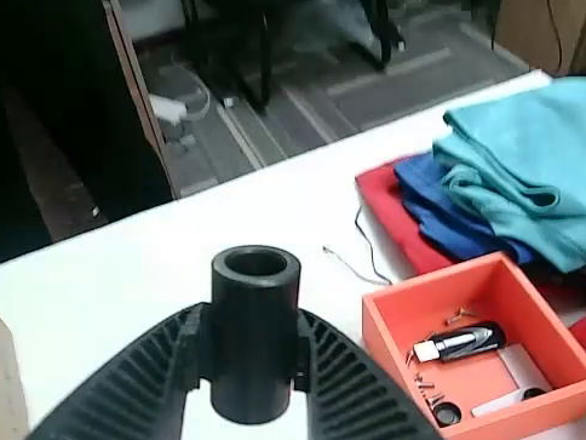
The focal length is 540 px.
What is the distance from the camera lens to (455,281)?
1.219ft

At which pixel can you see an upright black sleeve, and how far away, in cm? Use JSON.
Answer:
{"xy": [254, 315], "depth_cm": 11.9}

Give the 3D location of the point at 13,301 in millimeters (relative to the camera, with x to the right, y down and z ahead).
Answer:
(-234, 68, 447)

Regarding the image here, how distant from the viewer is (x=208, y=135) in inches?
74.00

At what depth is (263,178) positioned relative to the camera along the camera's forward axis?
0.521 m

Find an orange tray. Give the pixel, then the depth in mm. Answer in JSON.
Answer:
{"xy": [403, 315], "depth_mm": 379}

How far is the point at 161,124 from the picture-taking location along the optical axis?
194.8 centimetres

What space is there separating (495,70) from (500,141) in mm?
1735

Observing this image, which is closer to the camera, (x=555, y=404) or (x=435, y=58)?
(x=555, y=404)

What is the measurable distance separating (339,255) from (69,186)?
1.111 metres

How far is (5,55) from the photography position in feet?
2.750

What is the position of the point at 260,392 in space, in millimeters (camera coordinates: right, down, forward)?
(-8, 41, 128)

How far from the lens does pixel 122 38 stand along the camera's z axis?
1.161 m

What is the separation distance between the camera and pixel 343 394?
0.101 meters

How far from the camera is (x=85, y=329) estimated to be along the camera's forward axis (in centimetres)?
42.1

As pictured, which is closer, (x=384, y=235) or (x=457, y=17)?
(x=384, y=235)

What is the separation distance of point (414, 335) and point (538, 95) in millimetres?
239

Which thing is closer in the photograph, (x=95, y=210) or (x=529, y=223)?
(x=529, y=223)

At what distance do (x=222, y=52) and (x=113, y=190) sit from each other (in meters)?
1.297
